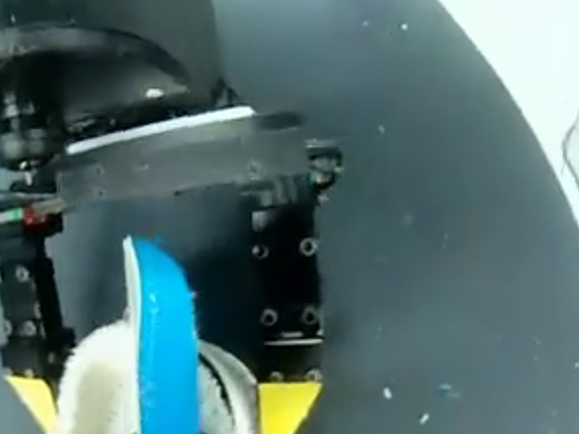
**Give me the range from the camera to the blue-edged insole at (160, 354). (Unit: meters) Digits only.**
0.087

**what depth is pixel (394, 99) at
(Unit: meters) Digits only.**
0.201

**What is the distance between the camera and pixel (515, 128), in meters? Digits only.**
0.187

